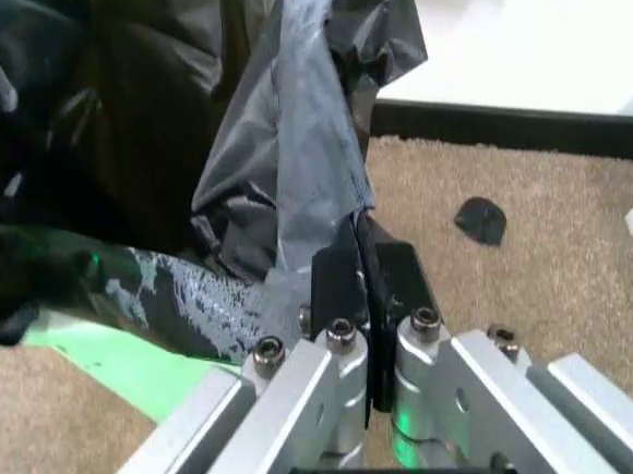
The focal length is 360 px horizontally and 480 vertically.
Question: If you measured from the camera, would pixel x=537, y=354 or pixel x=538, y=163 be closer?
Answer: Pixel x=537, y=354

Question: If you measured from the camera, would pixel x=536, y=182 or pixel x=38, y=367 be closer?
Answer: Pixel x=38, y=367

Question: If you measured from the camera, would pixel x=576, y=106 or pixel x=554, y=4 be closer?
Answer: Pixel x=554, y=4

